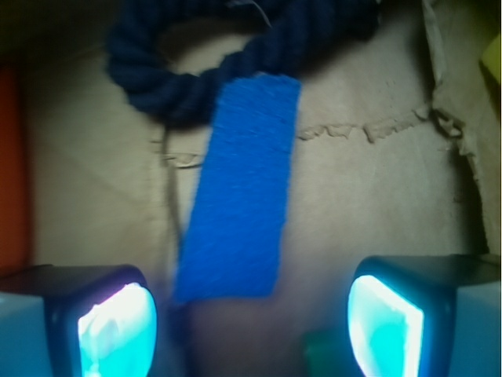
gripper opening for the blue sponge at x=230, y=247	3 cm
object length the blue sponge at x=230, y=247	7 cm
